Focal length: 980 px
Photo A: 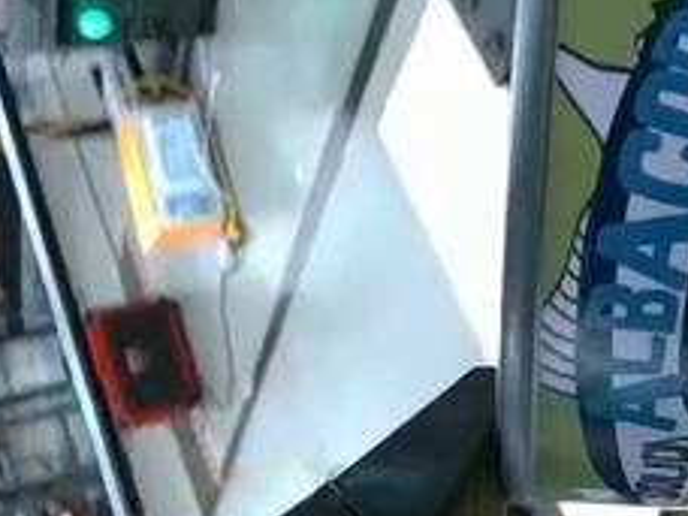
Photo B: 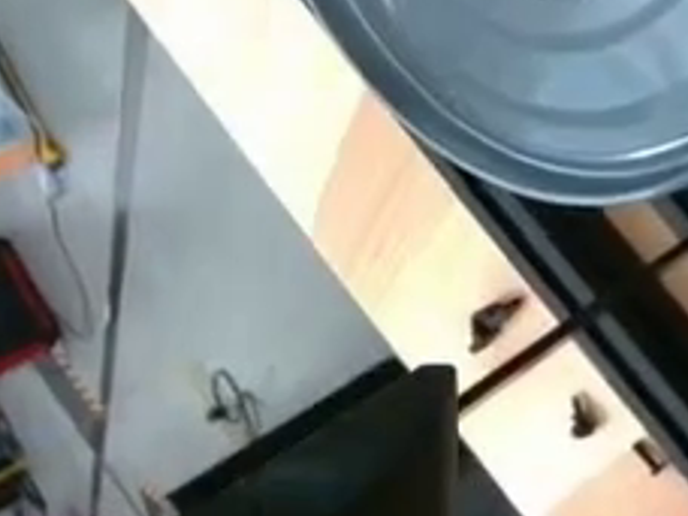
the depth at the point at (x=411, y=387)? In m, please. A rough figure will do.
The distance between the lens and the point at (x=411, y=387) is 0.1 m.

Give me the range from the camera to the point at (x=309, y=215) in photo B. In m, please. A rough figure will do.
Relative to the camera, the point at (x=309, y=215) in photo B sits at a depth of 0.4 m.

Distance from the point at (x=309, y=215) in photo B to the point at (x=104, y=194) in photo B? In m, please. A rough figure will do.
The straight-line distance between the point at (x=104, y=194) in photo B and the point at (x=309, y=215) in photo B is 2.9 m.

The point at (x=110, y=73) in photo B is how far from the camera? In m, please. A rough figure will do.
Relative to the camera, the point at (x=110, y=73) in photo B sits at a depth of 2.8 m.

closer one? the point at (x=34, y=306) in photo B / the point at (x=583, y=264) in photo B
The point at (x=34, y=306) in photo B and the point at (x=583, y=264) in photo B differ in depth, and the closer of them is the point at (x=583, y=264) in photo B.

